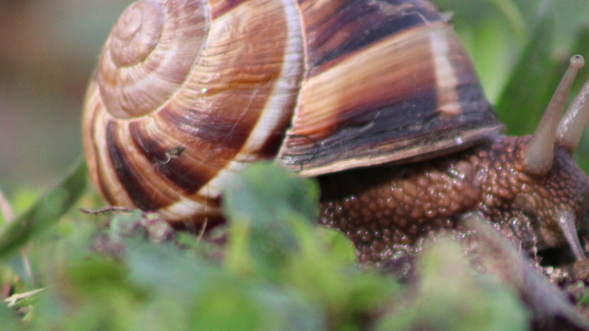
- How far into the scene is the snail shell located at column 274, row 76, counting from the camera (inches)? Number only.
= 5.8
